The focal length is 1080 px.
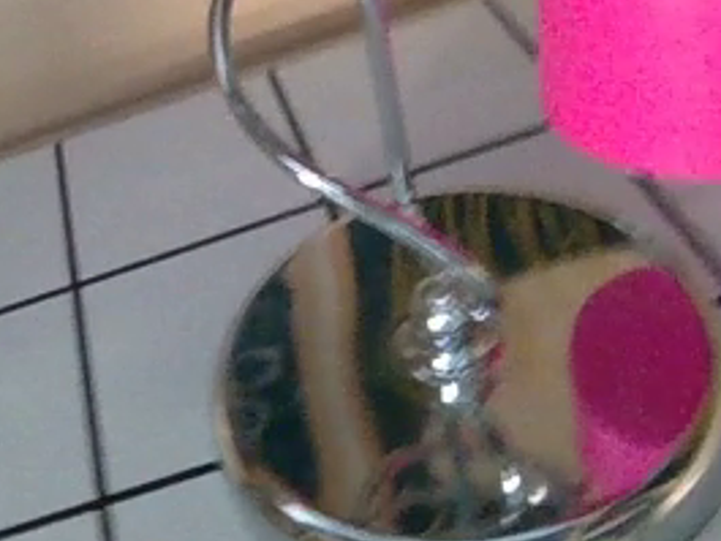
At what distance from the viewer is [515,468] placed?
0.29m

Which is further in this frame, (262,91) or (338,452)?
(262,91)

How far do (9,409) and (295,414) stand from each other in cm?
11.1

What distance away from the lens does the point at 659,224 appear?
368mm

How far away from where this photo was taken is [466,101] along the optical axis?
1.420 feet

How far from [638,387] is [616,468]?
0.03 metres

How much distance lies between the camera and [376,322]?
0.33 metres

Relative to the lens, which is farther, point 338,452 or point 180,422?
point 180,422

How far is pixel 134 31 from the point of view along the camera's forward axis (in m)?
0.48

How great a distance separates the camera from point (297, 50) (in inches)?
18.95

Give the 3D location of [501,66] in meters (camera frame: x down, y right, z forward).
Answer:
(-0.083, 0.056, 0.445)

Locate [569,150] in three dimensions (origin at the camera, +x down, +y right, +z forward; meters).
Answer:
(-0.043, 0.073, 0.401)

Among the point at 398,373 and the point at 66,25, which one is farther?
the point at 66,25

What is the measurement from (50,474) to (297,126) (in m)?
0.18

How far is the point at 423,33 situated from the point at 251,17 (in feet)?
0.27

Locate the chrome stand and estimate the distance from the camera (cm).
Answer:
(474, 444), 29.7 cm

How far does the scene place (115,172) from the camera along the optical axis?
438 mm

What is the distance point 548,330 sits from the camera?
32.2 centimetres
